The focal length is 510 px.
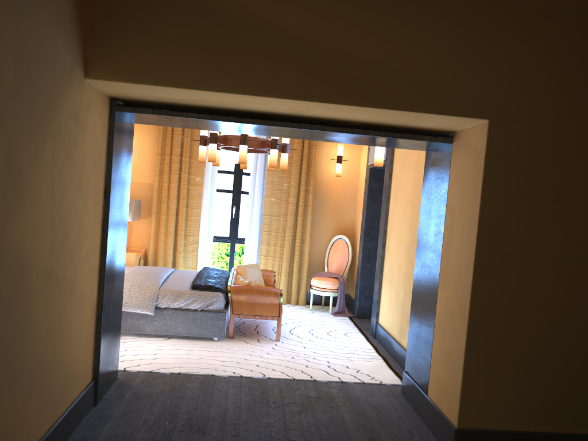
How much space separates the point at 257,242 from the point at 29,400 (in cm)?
534

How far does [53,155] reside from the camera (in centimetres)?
262

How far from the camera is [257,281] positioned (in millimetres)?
6890

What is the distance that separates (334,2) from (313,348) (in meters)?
3.65

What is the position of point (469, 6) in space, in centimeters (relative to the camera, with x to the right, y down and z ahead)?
(109, -140, 317)

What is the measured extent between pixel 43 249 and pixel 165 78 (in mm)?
1213

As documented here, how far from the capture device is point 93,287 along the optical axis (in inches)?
138

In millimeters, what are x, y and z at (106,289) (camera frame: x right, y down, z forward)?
(-1357, 423, 3684)

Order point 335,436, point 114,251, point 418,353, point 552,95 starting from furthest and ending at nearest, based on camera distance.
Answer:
point 418,353
point 114,251
point 335,436
point 552,95

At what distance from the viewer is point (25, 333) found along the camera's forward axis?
8.03 ft

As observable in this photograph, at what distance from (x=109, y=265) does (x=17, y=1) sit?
202 cm

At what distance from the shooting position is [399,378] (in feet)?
15.8

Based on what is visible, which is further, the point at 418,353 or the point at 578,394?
the point at 418,353

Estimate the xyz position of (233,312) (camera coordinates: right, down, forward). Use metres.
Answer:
(-0.68, 0.90, 5.67)

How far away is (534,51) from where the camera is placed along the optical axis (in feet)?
10.6

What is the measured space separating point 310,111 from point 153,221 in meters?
4.77

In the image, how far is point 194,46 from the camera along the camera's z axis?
3.04 meters

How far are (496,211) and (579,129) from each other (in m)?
0.75

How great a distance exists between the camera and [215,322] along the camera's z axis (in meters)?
5.50

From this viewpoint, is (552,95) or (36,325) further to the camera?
(552,95)

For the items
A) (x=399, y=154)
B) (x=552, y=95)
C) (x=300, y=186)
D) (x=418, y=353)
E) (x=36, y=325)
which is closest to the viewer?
(x=36, y=325)

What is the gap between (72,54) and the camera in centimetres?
277

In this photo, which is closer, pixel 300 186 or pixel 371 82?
pixel 371 82
